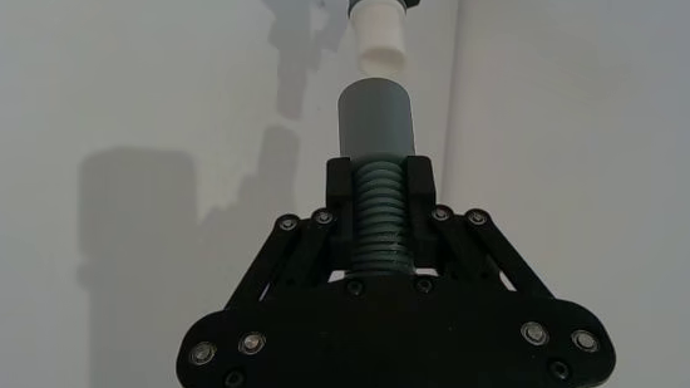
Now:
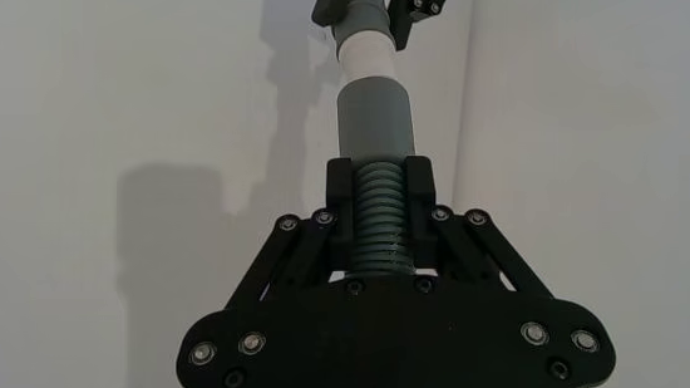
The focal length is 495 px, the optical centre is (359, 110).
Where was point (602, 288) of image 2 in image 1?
[590, 253]
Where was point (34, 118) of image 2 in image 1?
[41, 74]
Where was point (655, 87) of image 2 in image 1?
[642, 61]
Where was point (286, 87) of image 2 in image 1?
[287, 53]
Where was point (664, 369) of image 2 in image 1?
[648, 327]
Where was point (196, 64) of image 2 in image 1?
[199, 26]
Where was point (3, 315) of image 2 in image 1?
[15, 271]
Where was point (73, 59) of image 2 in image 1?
[78, 15]
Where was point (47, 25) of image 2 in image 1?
out of view
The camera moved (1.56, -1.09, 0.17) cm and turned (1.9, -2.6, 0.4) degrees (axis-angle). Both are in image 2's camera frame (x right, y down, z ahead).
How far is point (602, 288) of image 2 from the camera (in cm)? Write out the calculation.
Same point in image 1: (590, 253)
Lens distortion: small
With the camera's turn undone = (590, 253) rotated by (-1.9, 2.6, -0.4) degrees = (622, 273)
Disparity in x = 622 - 602 = 20 px
Pixels from centre = 622 - 359 = 263 px
Depth = (focal length * move right - pixels from centre * move ahead) / disparity = (495 * 1.56 - 263 * 0.17) / 20 = (772.2 - 44.71) / 20 = 727.49 / 20 = 36.4 cm
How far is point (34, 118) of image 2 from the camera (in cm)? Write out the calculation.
Same point in image 1: (41, 74)
Lens distortion: small
With the camera's turn undone = (41, 74) rotated by (-1.9, 2.6, -0.4) degrees = (72, 93)
Disparity in x = 72 - 34 = 38 px
Pixels from centre = 72 - 359 = -287 px
Depth = (focal length * move right - pixels from centre * move ahead) / disparity = (495 * 1.56 - (-287) * 0.17) / 38 = (772.2 - (-48.79)) / 38 = 820.99 / 38 = 21.6 cm
